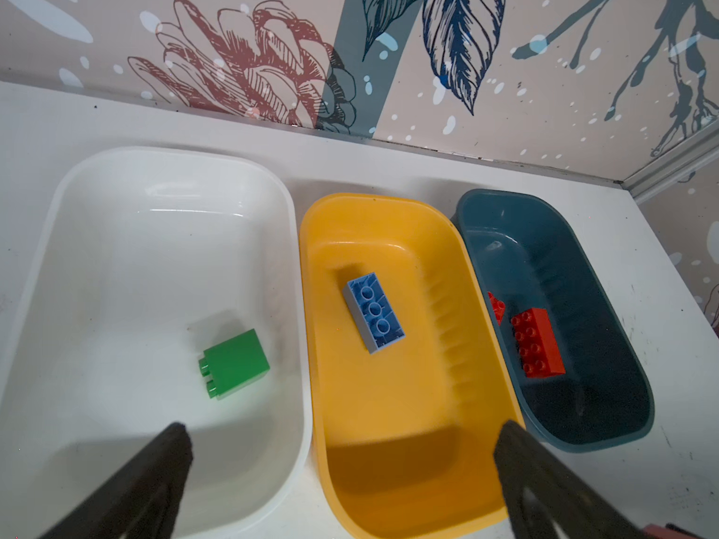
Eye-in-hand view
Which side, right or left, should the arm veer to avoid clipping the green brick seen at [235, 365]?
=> right
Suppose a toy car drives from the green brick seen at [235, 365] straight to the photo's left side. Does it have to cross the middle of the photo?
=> no
